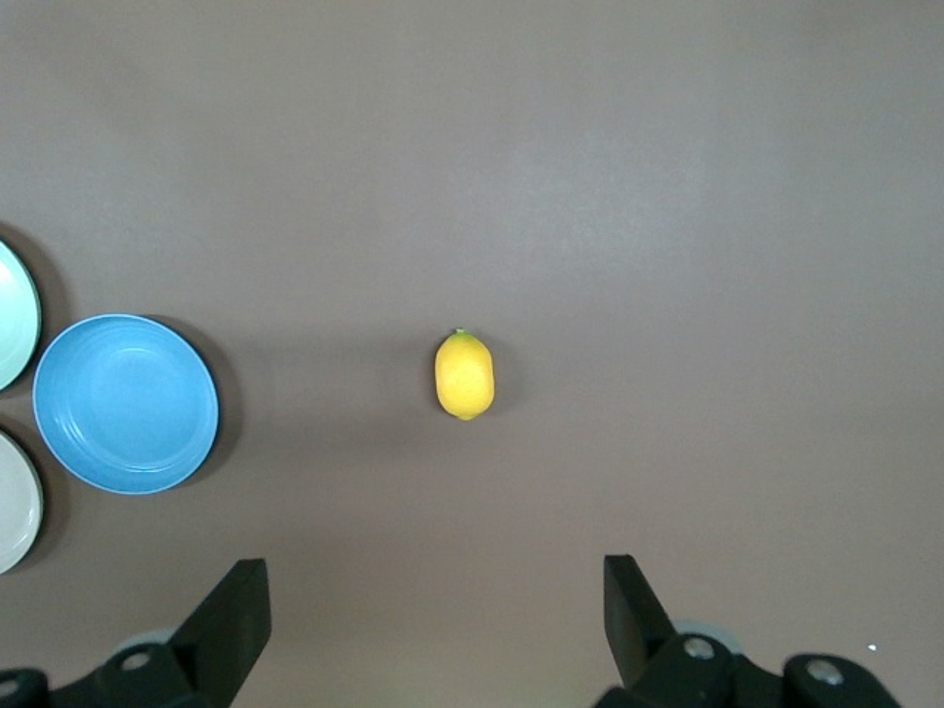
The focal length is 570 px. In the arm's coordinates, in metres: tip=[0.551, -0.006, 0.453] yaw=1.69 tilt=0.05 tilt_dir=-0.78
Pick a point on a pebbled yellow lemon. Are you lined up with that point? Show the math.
Pebbled yellow lemon: at (463, 360)
Spot straight below the gripper: (475, 358)
Gap right in the picture ~ -0.011 m
Gap up in the picture ~ -0.003 m
Picture right, in the arm's axes = (cos(yaw), sin(yaw)) = (cos(1.69), sin(1.69)) = (-0.119, 0.993)
Picture up, in the arm's axes = (-sin(yaw), cos(yaw)) = (-0.993, -0.119)
Move = gap right * picture right + gap up * picture up = -0.011 * (-0.119, 0.993) + (-0.003) * (-0.993, -0.119) = (0.004, -0.011) m
Goal = tip + move = (0.551, -0.006) + (0.004, -0.011) = (0.555, -0.017) m
Distance to move = sqrt(0.004**2 + (-0.011)**2) = 0.012 m
Lined up (within 0.02 m)? 0.012 < 0.02, so yes
